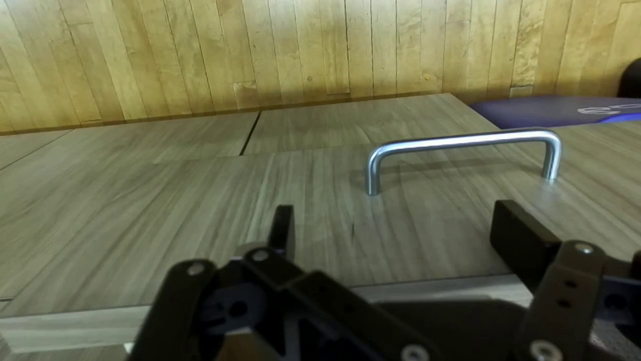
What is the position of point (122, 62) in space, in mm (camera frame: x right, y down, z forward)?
(-485, -285, 889)

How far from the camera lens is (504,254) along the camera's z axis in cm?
14.8

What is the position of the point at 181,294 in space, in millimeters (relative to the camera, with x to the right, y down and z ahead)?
(-38, 30, 97)

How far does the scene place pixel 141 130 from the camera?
2.581 ft

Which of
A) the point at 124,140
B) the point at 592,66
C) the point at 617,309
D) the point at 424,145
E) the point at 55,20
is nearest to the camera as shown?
the point at 617,309

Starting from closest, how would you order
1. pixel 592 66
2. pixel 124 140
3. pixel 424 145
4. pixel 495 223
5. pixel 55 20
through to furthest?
pixel 495 223 < pixel 424 145 < pixel 124 140 < pixel 55 20 < pixel 592 66

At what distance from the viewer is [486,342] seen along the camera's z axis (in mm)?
84

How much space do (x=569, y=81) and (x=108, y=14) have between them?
114.9cm

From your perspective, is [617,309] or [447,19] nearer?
[617,309]

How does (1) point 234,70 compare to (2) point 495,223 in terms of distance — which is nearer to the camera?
(2) point 495,223

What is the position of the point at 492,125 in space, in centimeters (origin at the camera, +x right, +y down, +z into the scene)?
(29.6, -9.6, 64.4)

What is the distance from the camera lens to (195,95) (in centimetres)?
93.0

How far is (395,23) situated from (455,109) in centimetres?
27.7

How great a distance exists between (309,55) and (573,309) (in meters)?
0.887

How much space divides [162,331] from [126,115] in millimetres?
999

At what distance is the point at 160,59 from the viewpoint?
2.915ft

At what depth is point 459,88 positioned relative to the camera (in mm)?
961

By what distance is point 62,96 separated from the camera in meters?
0.920

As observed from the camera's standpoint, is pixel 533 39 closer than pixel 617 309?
No

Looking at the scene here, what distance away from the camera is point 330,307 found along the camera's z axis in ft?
0.284

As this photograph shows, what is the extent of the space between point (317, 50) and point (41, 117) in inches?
28.55

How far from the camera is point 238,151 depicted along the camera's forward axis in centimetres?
62.3

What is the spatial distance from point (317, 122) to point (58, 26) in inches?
25.88
